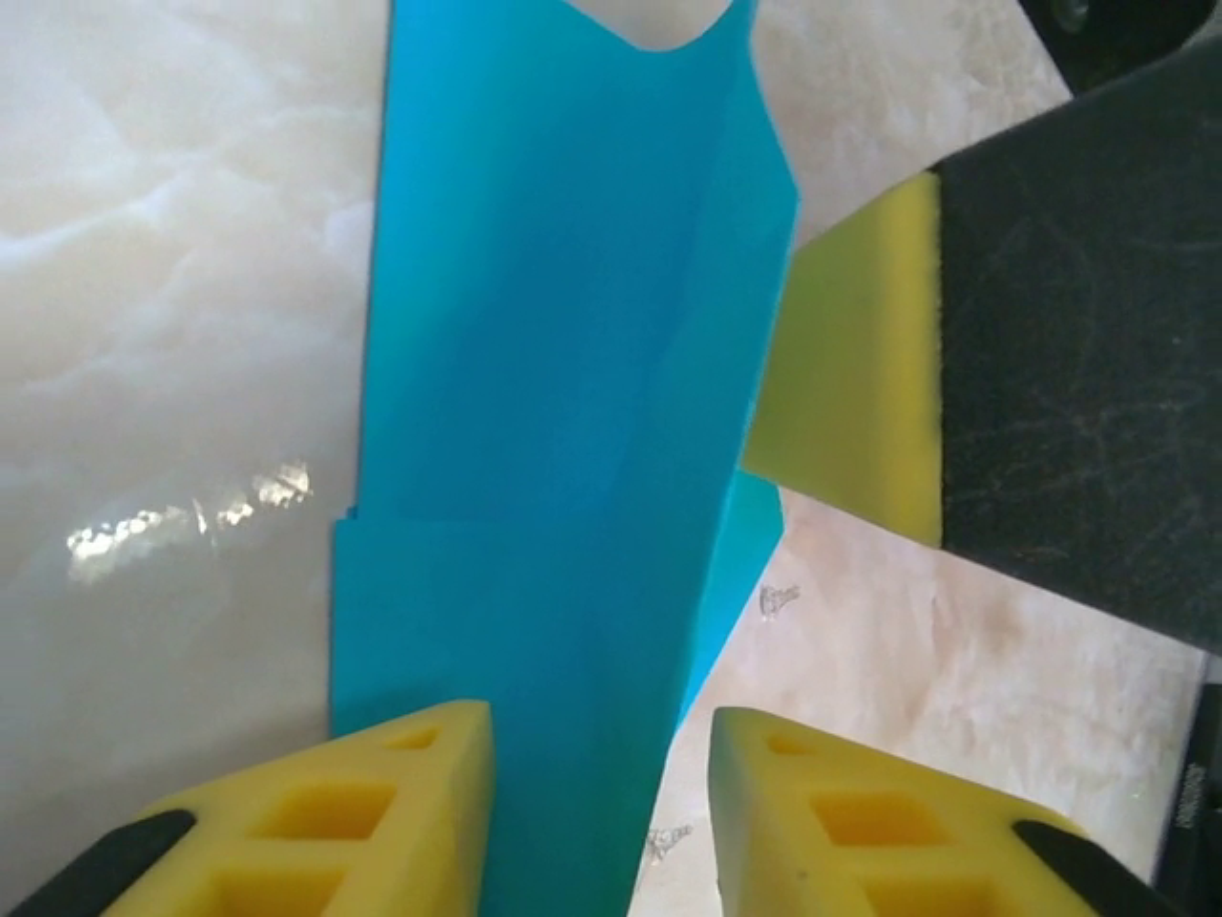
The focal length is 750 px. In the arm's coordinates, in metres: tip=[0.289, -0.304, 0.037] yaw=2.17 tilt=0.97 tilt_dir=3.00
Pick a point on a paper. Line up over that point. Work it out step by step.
Paper: pixel (554, 383)
Going straight down, the gripper lands at: (542, 729)
Offset right in the picture ≈ 0.007 m
Offset up in the picture ≈ 0.052 m
Picture right, in the arm's axes = (cos(yaw), sin(yaw)) = (cos(2.17), sin(2.17)) = (-0.564, 0.826)
Picture up, in the arm's axes = (-sin(yaw), cos(yaw)) = (-0.826, -0.564)
Move = offset right · picture right + offset up · picture up = 0.007 · (-0.564, 0.826) + 0.052 · (-0.826, -0.564) = (-0.047, -0.024) m
Target = tip + move = (0.289, -0.304) + (-0.047, -0.024) = (0.242, -0.328) m
Length of the move = √((-0.047)² + (-0.024)²) = 0.053 m
Lined up before moving (within 0.02 m)? 0.053 ≥ 0.02, so no
